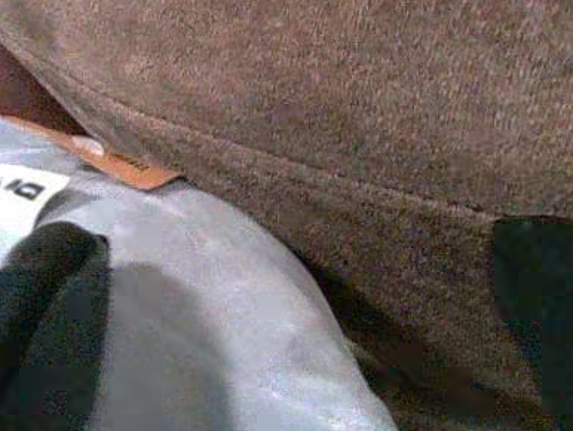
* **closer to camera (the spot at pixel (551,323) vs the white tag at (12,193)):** The spot at pixel (551,323).
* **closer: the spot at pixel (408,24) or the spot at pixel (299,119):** The spot at pixel (408,24).
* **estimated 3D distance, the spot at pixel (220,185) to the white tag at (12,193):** 50 mm.
